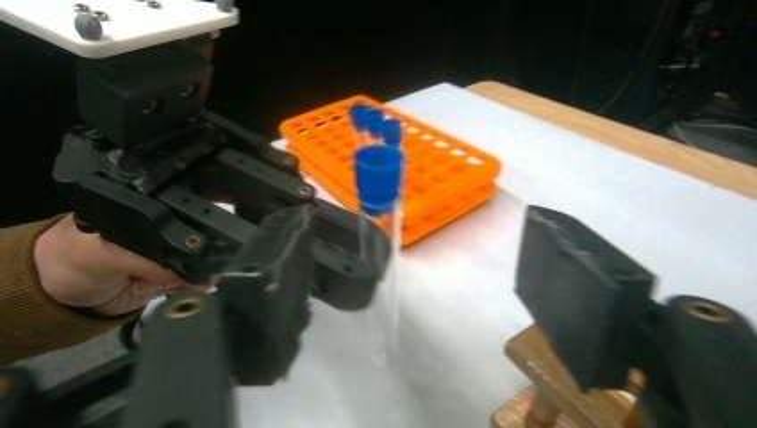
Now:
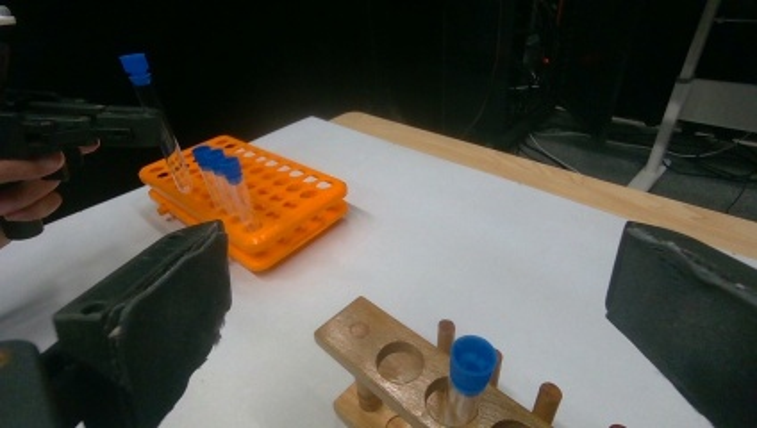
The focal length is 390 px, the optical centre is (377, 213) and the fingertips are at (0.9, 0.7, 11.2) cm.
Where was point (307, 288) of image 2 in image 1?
[450, 272]
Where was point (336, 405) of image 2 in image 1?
[497, 419]
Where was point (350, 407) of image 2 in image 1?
[514, 426]
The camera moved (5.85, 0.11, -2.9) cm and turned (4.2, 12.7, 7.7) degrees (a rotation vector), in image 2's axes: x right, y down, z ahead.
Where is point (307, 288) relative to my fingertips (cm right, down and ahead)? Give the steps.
Match in image 1: (450, 272)
Lens distortion: small
Without the rotation = (450, 272) rotated by (-4.2, -12.7, -7.7) degrees = (372, 296)
Shift in x = 372 − 307 = 65 px
Pixels from centre = 372 − 377 = -5 px
Depth = (focal length × move right − pixels from centre × move ahead) ÷ shift = (390 × 5.85 − (-5) × (-2.9)) ÷ 65 = (2281.5 − 14.5) ÷ 65 = 2267 ÷ 65 = 34.9 cm
Right of the camera = (x − centre x) × depth ÷ focal length = (307 − 377) × 34.9 ÷ 390 = -6.3 cm
Down from the camera = (y − centre y) × depth ÷ focal length = (288 − 213) × 34.9 ÷ 390 = 6.7 cm
Offset = (right, down, depth) − fingertips = (-6.3, 6.7, 34.9) − (0.9, 0.7, 11.2) = (-7.2, 6.0, 23.7) cm
Between the fingers? no
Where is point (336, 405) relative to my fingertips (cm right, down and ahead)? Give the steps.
Match in image 1: (497, 419)
Lens distortion: small
Without the rotation = (497, 419) rotated by (-4.2, -12.7, -7.7) degrees = (438, 433)
Shift in x = 438 − 336 = 102 px
Pixels from centre = 438 − 377 = 61 px
Depth = (focal length × move right − pixels from centre × move ahead) ÷ shift = (390 × 5.85 − 61 × (-2.9)) ÷ 102 = (2281.5 − (-176.9)) ÷ 102 = 2458.4 ÷ 102 = 24.1 cm
Right of the camera ≈ -2.6 cm
Down from the camera ≈ 12.0 cm
Offset = (right, down, depth) − fingertips = (-2.6, 12.0, 24.1) − (0.9, 0.7, 11.2) = (-3.5, 11.3, 12.9) cm
Between the fingers? no
